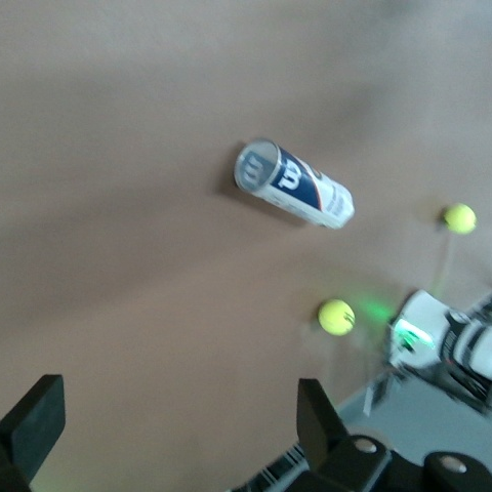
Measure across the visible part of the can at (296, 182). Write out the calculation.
Physical size ≈ 7.1 cm
Edge pixels: (284, 209), (306, 164)
Size in pixels = √((306 − 284)² + (209 − 164)²) = 50 px
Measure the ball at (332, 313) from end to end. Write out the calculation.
Physical size ≈ 6.9 cm
Edge pixels: (323, 304), (349, 330)
Size in pixels = √((349 − 323)² + (330 − 304)²) = 37 px
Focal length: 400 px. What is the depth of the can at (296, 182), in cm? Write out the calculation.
Depth = focal length × physical size / size in pixels = 400 × 7.1 / 50 = 56.8 cm
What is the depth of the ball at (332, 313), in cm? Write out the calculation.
Depth = focal length × physical size / size in pixels = 400 × 6.9 / 37 = 74.6 cm
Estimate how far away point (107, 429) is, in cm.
58.1
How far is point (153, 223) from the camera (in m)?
0.510
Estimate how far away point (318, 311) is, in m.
0.802
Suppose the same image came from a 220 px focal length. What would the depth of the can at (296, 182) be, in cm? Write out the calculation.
Depth = focal length × physical size / size in pixels = 220 × 7.1 / 50 = 31.2 cm
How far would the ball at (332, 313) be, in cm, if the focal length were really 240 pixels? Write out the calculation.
Depth = focal length × physical size / size in pixels = 240 × 6.9 / 37 = 44.8 cm
